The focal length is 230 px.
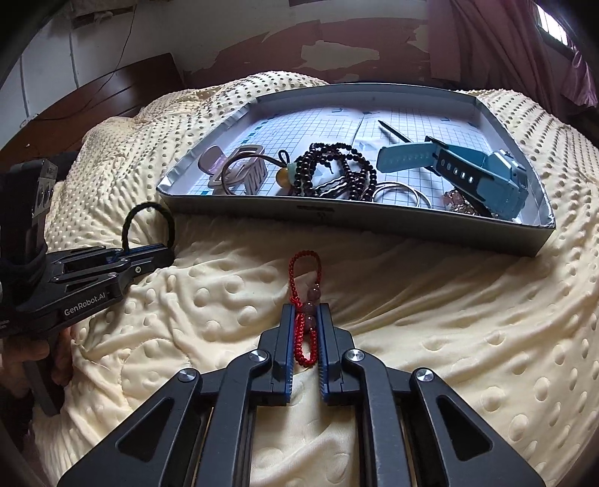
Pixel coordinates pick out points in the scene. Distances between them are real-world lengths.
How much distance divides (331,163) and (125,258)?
0.195 m

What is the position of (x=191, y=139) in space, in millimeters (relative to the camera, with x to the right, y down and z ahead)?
(-176, -182, 307)

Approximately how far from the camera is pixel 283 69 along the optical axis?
0.920m

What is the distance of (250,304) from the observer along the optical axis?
0.119 meters

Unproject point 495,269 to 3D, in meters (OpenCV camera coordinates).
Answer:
(0.110, 0.009, 0.096)

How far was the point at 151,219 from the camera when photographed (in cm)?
20.9

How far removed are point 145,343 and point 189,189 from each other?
193 millimetres

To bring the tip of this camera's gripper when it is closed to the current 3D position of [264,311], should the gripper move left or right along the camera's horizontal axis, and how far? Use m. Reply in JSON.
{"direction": "left", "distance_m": 0.020}

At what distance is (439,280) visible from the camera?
4.08 inches

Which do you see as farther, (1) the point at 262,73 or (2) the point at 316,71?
(2) the point at 316,71

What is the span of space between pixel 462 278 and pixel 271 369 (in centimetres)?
10.3

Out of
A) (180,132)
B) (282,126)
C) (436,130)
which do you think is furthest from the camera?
(180,132)

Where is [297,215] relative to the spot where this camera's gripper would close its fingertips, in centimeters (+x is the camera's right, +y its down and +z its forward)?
(-0.3, -6.1, 2.1)

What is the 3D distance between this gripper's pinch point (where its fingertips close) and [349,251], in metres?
0.046

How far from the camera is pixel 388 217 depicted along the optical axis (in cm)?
12.2

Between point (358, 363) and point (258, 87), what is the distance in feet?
1.713

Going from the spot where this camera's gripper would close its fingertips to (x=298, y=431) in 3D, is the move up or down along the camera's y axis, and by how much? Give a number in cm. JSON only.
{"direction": "down", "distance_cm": 3.3}

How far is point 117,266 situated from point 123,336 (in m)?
0.051

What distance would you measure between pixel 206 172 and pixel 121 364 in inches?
6.52

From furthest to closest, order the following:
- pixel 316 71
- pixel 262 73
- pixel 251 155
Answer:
pixel 316 71 → pixel 262 73 → pixel 251 155

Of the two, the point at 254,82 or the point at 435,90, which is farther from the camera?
the point at 254,82

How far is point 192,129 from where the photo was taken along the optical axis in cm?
31.8

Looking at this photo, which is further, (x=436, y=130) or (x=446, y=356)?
(x=436, y=130)

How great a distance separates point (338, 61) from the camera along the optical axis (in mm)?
798

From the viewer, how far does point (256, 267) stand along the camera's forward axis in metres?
0.136

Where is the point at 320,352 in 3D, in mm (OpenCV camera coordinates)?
(8, 40, 86)

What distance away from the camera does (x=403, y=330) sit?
0.092 m
